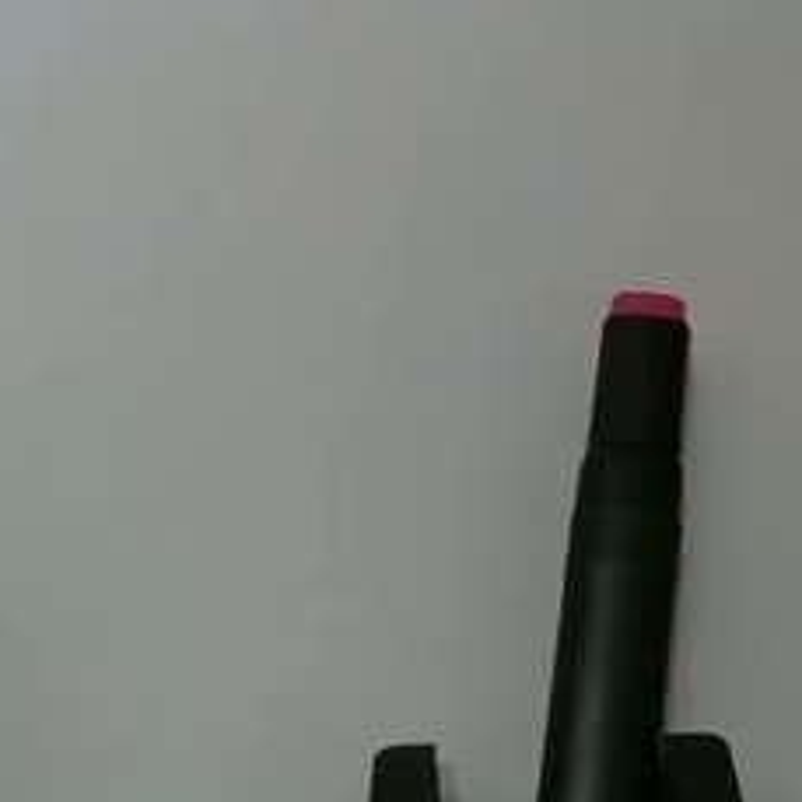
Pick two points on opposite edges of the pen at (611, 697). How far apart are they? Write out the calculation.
Actual size ≈ 1.6 cm
Endpoints: (551, 691), (662, 703)
Size in the image = √((662 − 551)² + (703 − 691)²) = 112 px
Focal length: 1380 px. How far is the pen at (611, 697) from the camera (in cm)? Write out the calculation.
Depth = focal length × actual size / size in the image = 1380 × 1.6 / 112 = 19.7 cm
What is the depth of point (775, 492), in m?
0.229
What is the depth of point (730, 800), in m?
0.172
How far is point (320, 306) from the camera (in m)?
0.239
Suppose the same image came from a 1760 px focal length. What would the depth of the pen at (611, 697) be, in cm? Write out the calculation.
Depth = focal length × actual size / size in the image = 1760 × 1.6 / 112 = 25.1 cm
